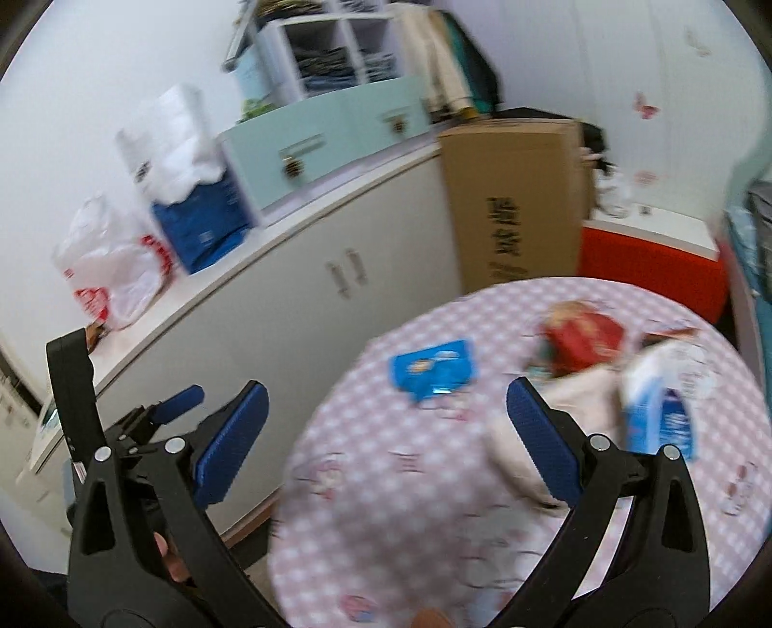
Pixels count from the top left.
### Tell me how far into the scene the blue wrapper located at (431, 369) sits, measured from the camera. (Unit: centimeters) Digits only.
30

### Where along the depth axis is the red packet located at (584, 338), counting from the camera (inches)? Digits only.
9

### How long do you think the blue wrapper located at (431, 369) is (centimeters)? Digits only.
9

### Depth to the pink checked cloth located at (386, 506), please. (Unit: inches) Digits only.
8

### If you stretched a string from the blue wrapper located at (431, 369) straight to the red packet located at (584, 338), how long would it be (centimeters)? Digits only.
16

